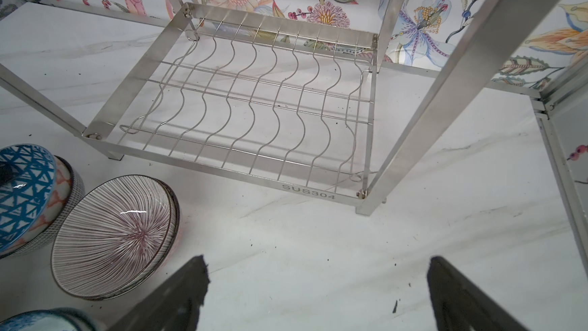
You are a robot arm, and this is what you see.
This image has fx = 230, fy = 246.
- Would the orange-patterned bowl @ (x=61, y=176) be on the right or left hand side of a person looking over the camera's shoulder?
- left
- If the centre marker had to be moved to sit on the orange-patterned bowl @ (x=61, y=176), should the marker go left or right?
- left
